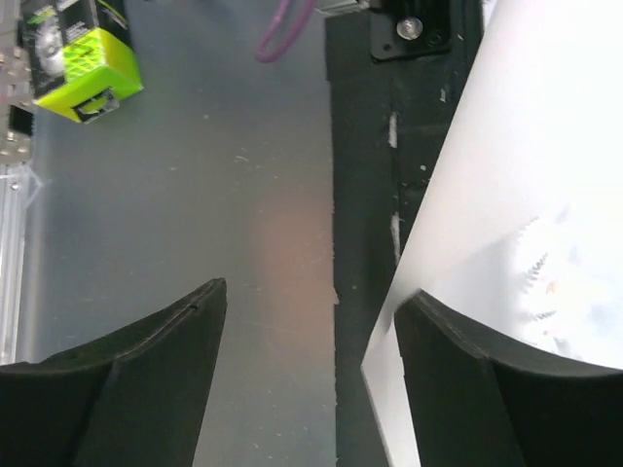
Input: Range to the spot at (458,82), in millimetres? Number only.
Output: 320
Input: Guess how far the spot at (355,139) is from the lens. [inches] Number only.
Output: 13.4
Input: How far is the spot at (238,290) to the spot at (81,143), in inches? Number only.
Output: 10.6
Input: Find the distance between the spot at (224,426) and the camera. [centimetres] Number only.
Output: 35.3
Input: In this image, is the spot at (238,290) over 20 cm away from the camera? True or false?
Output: true
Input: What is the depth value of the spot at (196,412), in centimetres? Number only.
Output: 11.3
